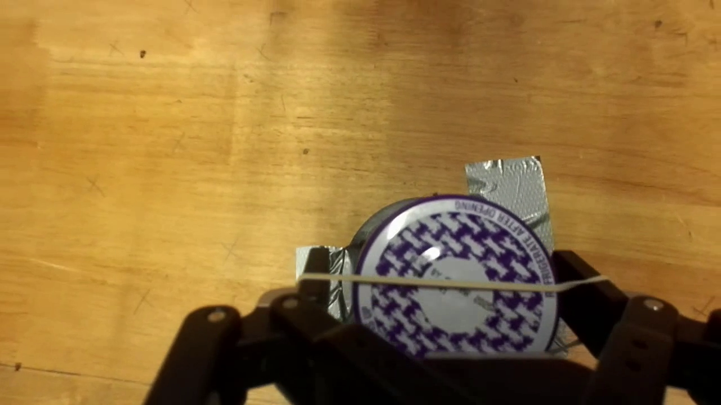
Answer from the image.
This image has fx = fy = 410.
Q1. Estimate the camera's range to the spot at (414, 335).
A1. 13 centimetres

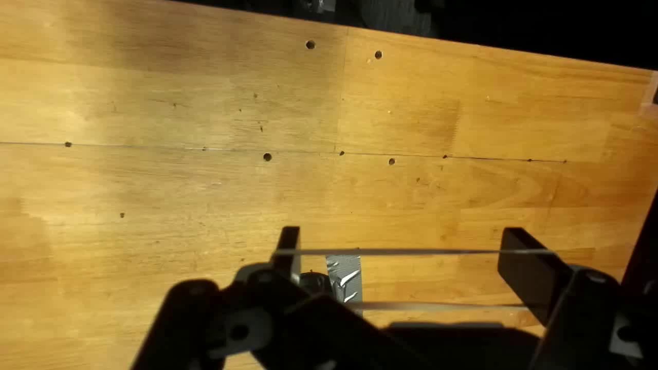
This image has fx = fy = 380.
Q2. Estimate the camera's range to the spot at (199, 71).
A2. 38 centimetres

